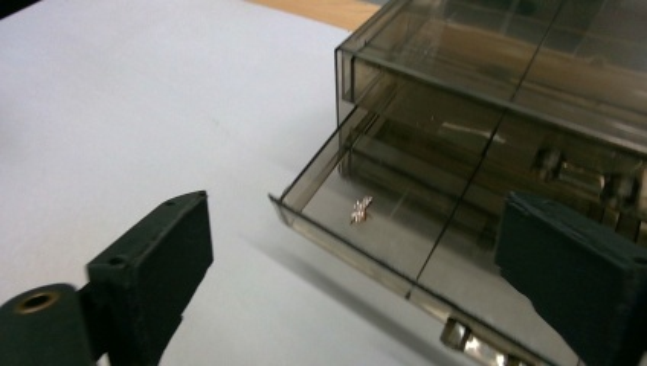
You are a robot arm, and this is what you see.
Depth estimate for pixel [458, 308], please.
12.9 cm.

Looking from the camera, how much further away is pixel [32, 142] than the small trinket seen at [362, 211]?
5.9 cm.

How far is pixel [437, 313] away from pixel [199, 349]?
13.0 cm.

